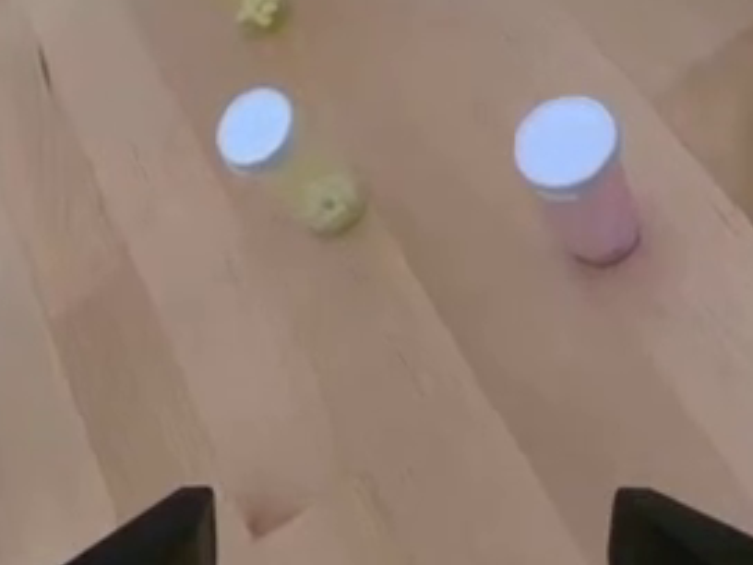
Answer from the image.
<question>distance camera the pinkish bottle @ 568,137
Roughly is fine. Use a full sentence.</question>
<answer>The distance between the lens and the pinkish bottle @ 568,137 is 23 cm.</answer>
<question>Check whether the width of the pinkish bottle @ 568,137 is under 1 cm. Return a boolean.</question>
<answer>false</answer>
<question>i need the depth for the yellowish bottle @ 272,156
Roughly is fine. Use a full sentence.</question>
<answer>The yellowish bottle @ 272,156 has a depth from the camera of 27 cm.</answer>
